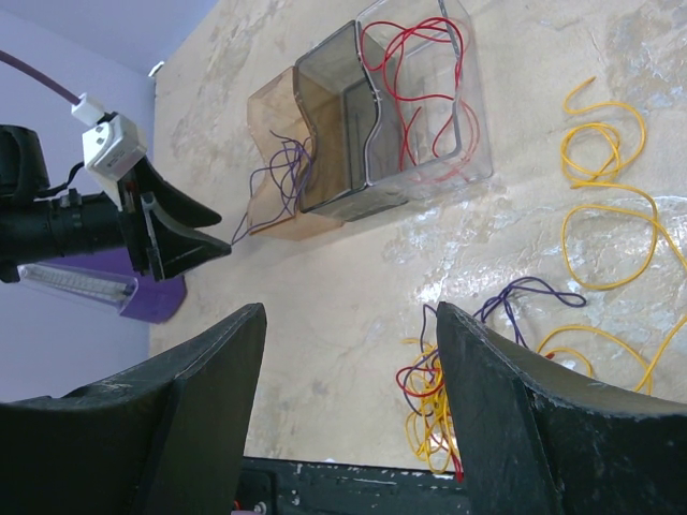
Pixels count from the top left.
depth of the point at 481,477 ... 9.8 cm
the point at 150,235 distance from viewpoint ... 39.4 cm
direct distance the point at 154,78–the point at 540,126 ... 85.9 cm
